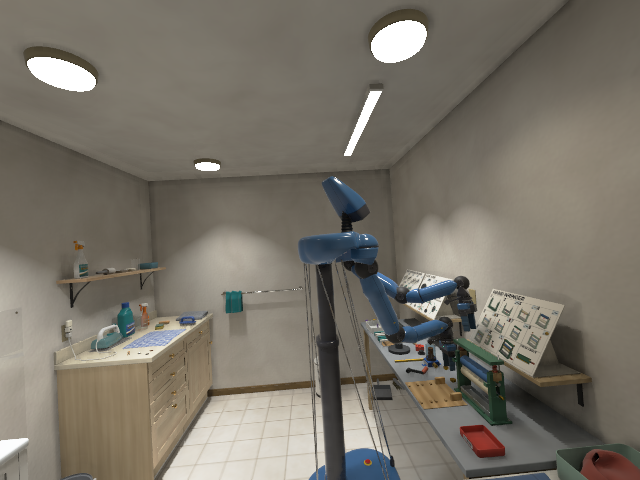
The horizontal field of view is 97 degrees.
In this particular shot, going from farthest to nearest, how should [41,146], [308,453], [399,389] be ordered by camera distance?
1. [399,389]
2. [308,453]
3. [41,146]

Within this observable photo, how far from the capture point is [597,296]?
1009mm

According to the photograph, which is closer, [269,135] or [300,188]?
[269,135]

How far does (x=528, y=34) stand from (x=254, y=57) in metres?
1.187

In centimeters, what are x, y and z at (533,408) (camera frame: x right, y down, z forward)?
(93.7, 73.9, 123.8)

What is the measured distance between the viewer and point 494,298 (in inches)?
57.35

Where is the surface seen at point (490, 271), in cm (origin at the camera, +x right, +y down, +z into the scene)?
(96.2, 17.8, 159.2)

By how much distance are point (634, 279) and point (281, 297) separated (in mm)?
2773

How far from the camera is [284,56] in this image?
125.0cm

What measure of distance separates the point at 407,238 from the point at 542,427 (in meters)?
1.903

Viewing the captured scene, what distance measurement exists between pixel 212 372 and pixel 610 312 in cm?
333.3

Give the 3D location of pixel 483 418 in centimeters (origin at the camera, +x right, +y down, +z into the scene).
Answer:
(69.1, 75.4, 119.2)

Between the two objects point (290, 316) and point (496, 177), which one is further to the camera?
point (290, 316)

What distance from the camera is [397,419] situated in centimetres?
251.9

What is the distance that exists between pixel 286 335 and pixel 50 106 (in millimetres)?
2688

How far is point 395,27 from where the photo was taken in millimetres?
1057

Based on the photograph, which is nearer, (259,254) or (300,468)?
(300,468)

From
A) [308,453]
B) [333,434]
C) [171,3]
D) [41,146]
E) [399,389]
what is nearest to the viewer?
[171,3]

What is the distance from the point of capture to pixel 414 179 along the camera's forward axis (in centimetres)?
258.7

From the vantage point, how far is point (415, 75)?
1.459 meters

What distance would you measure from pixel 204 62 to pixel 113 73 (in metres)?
0.433

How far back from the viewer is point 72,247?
6.836 feet

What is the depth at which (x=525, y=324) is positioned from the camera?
1.207m
